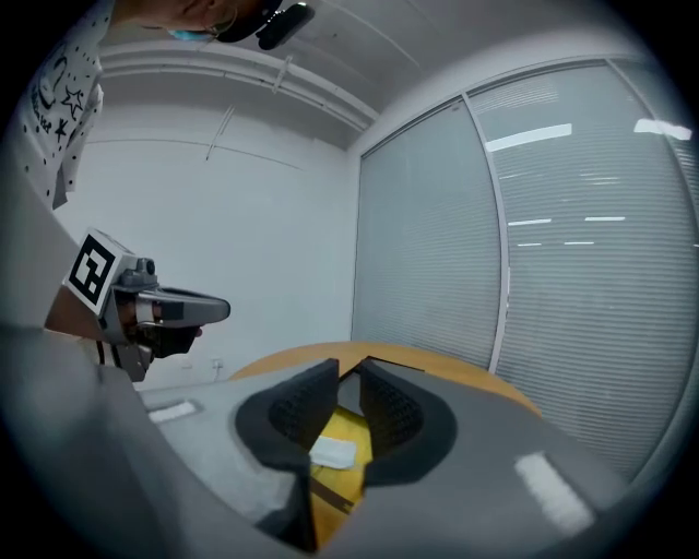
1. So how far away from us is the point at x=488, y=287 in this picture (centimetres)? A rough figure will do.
65 cm
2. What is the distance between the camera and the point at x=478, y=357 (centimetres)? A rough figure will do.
65 cm
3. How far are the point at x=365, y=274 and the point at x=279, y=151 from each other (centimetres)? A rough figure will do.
146 cm
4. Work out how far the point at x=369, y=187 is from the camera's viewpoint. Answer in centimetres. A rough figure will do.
140 cm
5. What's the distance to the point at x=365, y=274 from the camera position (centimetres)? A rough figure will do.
137 cm
